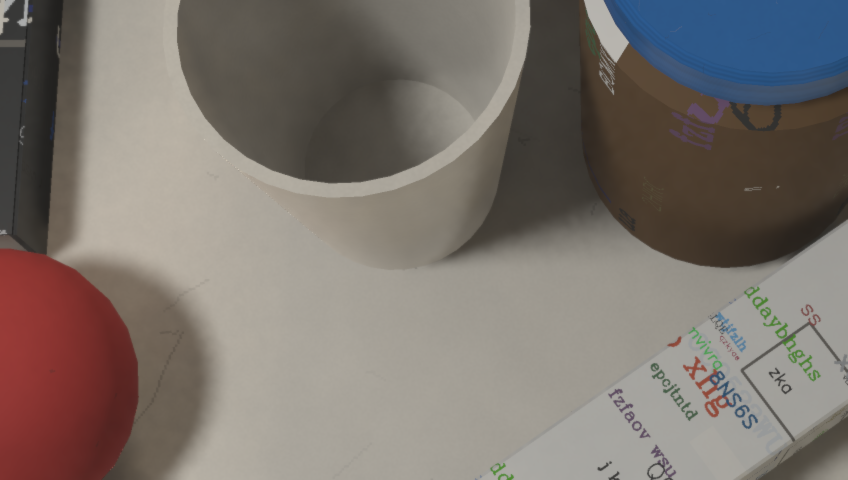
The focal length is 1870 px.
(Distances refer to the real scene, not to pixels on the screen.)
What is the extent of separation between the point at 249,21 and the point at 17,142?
8.1cm

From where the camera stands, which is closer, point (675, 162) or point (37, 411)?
point (675, 162)

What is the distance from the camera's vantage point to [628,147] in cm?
41.4

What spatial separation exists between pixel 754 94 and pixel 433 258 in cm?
14.3

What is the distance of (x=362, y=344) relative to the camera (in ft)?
1.583

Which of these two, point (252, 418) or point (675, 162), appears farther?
point (252, 418)

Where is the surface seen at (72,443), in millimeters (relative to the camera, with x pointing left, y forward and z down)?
(81, 433, 47)

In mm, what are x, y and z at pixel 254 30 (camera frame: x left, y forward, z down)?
(40, 437, -49)

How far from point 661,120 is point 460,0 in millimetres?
77

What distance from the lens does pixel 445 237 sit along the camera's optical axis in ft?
1.507

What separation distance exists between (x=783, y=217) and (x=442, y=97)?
0.105 meters

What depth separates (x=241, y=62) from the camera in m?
0.436

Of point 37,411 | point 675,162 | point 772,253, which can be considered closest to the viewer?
point 675,162

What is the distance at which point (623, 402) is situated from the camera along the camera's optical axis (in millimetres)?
431

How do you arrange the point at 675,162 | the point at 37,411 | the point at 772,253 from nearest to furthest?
the point at 675,162
the point at 37,411
the point at 772,253

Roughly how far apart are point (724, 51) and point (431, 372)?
0.512ft

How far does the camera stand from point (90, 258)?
0.495 meters

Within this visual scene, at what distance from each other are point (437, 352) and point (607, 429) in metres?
0.065

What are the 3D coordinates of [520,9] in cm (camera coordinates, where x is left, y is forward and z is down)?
(-2.0, 38.7, -4.8)

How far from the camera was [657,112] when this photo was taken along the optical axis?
0.377 metres

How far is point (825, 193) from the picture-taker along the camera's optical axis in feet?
1.399

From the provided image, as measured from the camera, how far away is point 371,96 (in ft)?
1.625
